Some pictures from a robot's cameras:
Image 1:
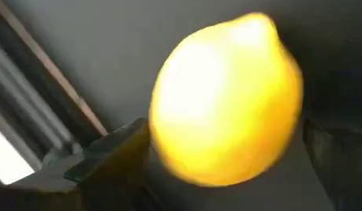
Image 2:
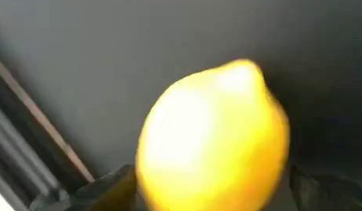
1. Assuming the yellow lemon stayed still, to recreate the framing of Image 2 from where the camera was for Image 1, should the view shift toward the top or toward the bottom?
toward the top
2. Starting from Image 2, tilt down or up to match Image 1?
down
